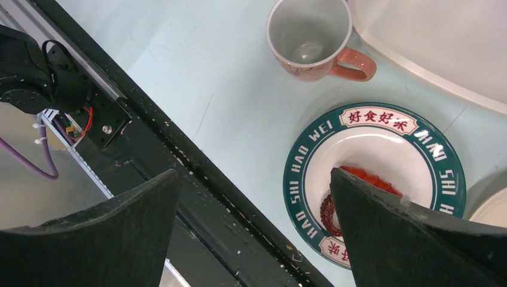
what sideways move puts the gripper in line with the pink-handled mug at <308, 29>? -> right: 0.063 meters
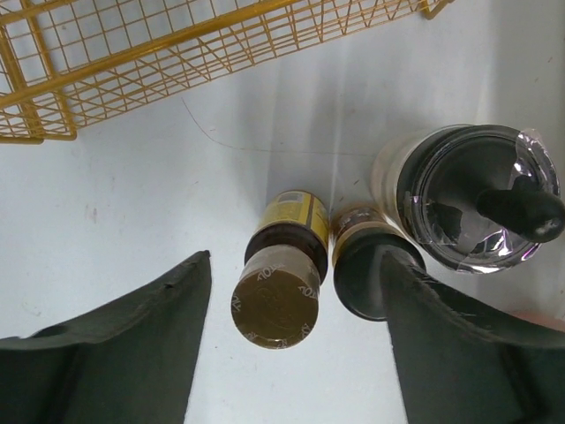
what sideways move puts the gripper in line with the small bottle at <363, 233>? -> right: 0.031 meters
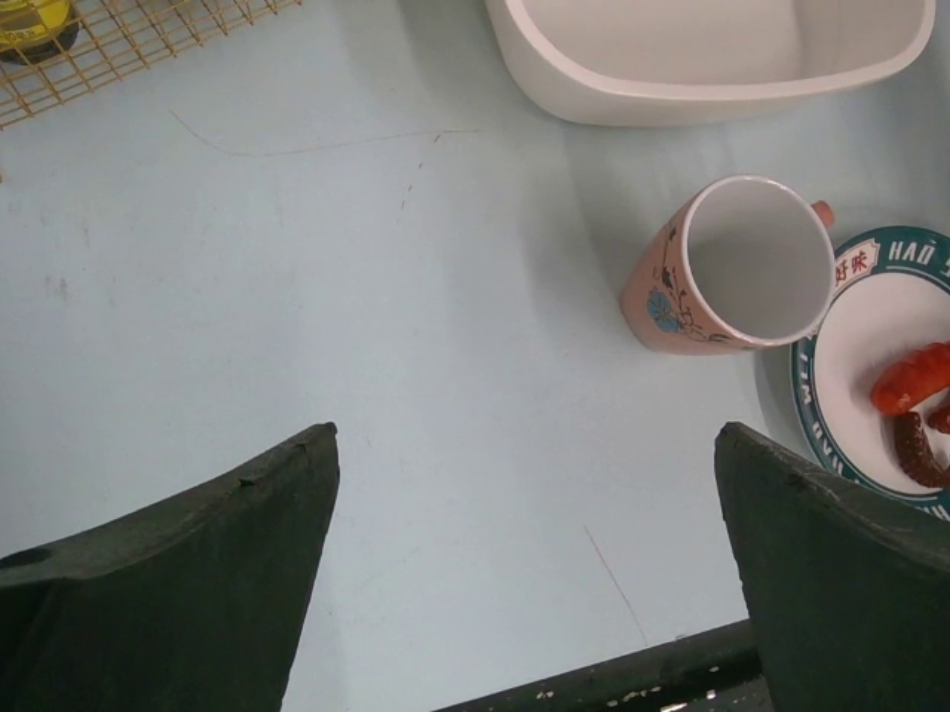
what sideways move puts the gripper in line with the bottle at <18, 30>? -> left: 0.212 meters
